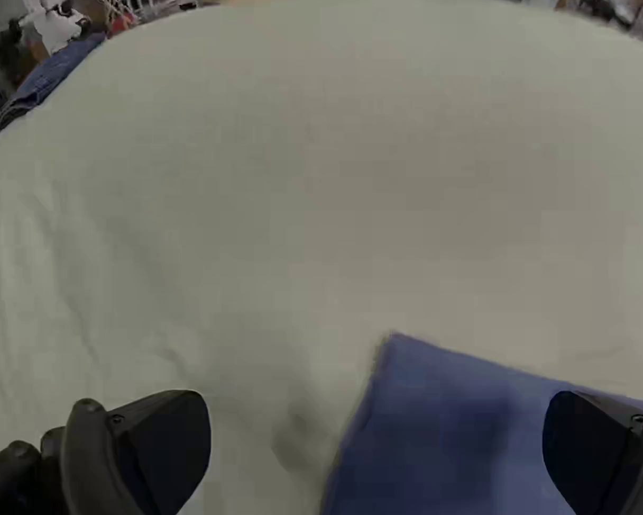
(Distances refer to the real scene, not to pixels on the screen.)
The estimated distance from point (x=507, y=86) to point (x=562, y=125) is 70 mm.
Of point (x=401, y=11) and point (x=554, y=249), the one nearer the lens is point (x=554, y=249).
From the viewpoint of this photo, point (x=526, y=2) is 678 mm away.
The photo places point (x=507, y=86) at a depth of 227 mm.
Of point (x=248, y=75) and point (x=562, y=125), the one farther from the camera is point (x=248, y=75).
